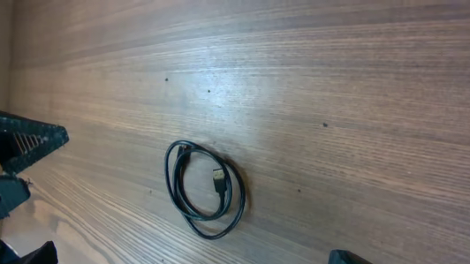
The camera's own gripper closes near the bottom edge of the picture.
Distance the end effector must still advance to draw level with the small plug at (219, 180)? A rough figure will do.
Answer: 23 centimetres
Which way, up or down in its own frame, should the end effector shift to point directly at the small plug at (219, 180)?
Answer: down
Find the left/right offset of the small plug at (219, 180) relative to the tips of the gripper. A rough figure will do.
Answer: 3 centimetres to the right
